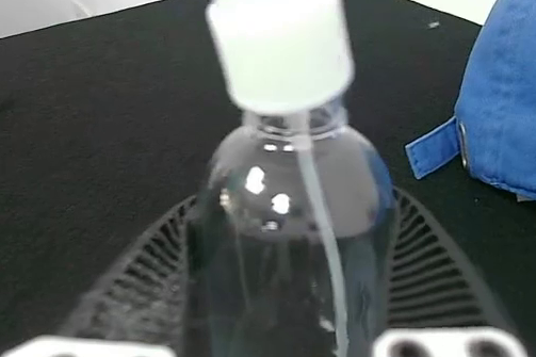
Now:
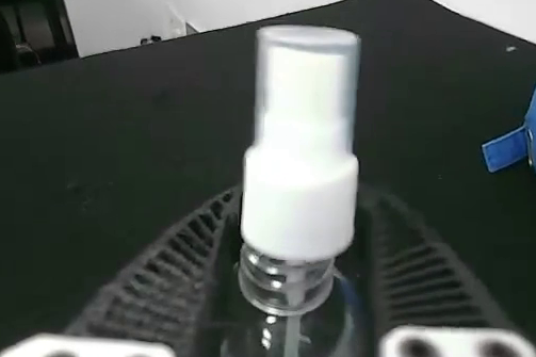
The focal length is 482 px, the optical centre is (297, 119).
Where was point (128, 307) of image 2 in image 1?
on the gripper
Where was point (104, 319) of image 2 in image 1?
on the gripper
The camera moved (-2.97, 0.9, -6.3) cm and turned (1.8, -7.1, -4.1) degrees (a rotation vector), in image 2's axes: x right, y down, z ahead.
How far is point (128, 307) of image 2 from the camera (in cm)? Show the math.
In image 1: it moves with the camera, so can't triangulate
Depth by eye ≈ 8.7 cm
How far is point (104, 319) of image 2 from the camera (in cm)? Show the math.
In image 1: it moves with the camera, so can't triangulate
Depth by eye ≈ 8.4 cm
